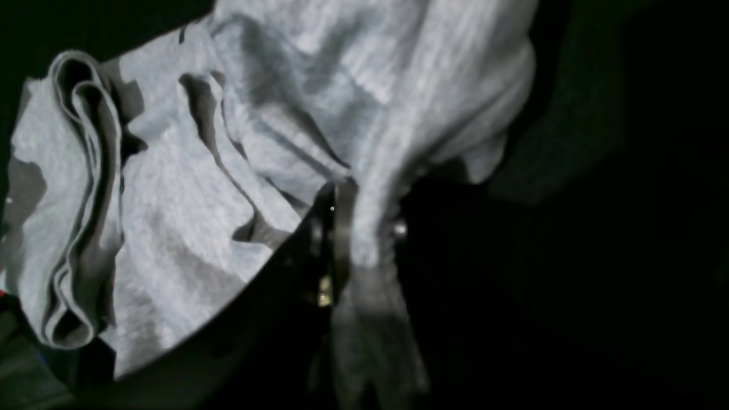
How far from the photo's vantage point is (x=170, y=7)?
190 mm

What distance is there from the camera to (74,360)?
26.0 centimetres

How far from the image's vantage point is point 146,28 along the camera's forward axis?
20.3 cm

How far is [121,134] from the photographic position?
183 mm

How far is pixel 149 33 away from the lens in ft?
0.66

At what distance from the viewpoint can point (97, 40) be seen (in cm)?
24.2
